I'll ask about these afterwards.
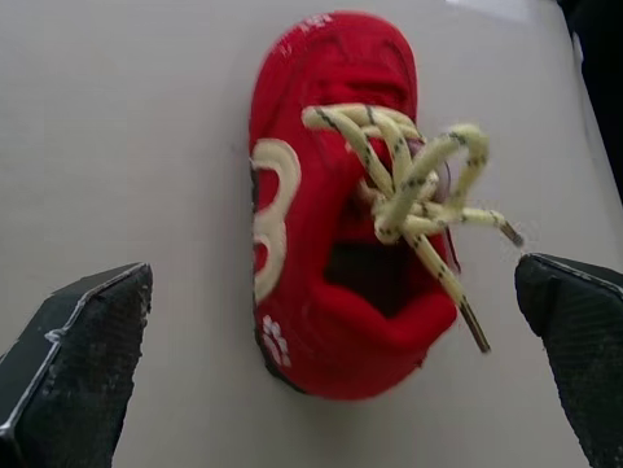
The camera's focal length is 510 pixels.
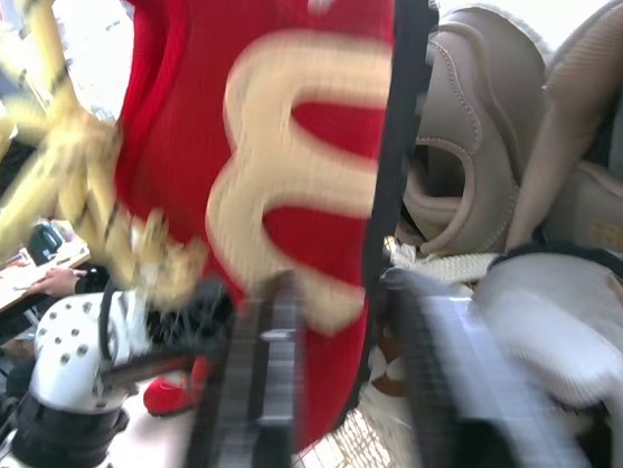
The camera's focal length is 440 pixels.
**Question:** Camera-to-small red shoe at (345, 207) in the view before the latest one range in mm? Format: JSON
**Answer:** {"estimate_mm": 156}

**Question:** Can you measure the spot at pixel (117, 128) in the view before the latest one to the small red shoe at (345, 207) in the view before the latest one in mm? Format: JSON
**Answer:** {"estimate_mm": 109}

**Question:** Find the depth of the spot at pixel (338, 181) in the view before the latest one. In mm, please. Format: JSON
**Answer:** {"estimate_mm": 150}

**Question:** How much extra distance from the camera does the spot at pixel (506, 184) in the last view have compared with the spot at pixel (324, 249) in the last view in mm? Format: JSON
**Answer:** {"estimate_mm": 82}

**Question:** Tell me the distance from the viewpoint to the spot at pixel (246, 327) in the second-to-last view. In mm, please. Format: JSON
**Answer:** {"estimate_mm": 191}

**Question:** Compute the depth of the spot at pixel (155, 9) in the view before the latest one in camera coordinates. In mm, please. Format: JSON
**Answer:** {"estimate_mm": 233}

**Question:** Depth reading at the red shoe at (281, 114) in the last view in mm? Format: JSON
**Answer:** {"estimate_mm": 90}

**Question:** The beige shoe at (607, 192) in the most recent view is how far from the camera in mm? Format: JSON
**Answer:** {"estimate_mm": 145}

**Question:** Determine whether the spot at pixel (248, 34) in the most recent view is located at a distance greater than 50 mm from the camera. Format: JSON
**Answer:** {"estimate": true}

